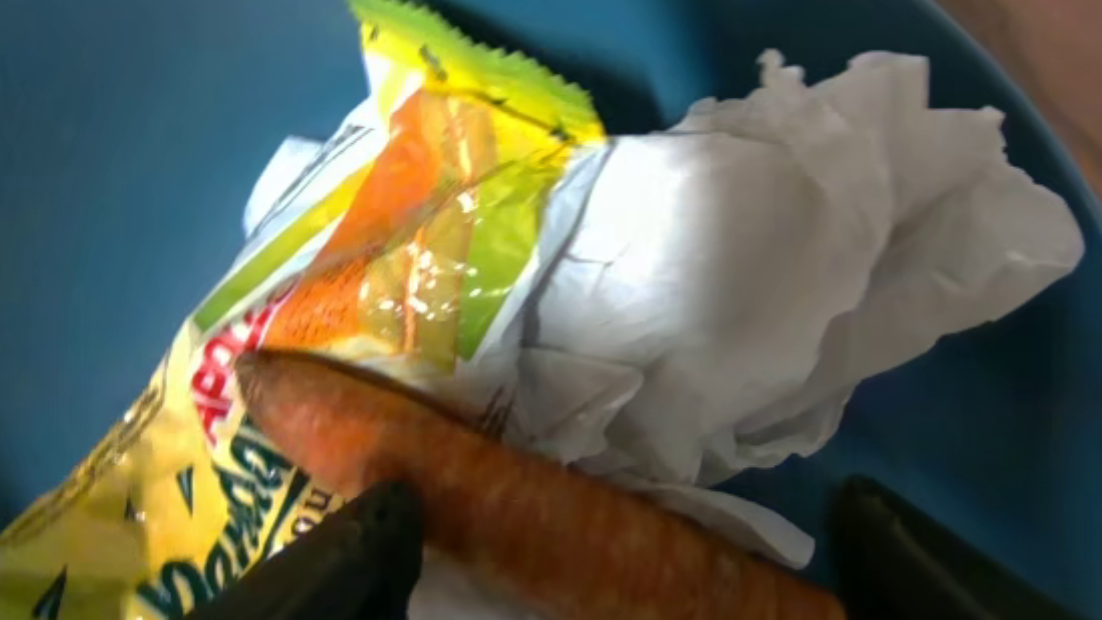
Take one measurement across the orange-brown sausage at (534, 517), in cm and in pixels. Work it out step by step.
True size ≈ 1.8 cm
Edge pixels: (502, 587), (559, 465)
Apparent size = √((559 - 502)² + (587 - 465)²) = 135 px
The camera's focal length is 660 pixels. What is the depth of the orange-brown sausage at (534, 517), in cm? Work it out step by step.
Distance = focal length · true size / apparent size = 660 · 1.8 / 135 = 8.8 cm
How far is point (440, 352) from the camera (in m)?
0.094
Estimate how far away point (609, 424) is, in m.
0.096
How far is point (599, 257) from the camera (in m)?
0.094
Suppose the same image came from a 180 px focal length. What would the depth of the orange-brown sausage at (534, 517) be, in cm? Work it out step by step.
Distance = focal length · true size / apparent size = 180 · 1.8 / 135 = 2.4 cm
